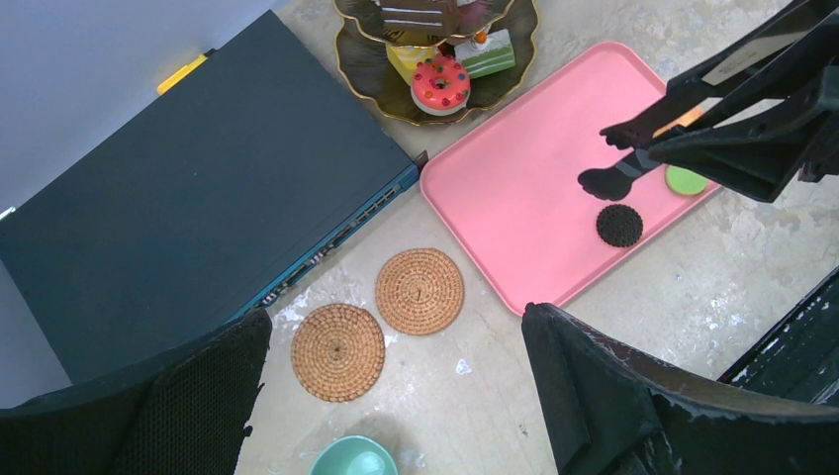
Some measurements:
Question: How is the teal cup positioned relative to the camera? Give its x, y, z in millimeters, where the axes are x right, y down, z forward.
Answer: (-75, 221, 438)

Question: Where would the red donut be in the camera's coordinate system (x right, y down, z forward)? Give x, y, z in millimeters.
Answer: (18, -186, 479)

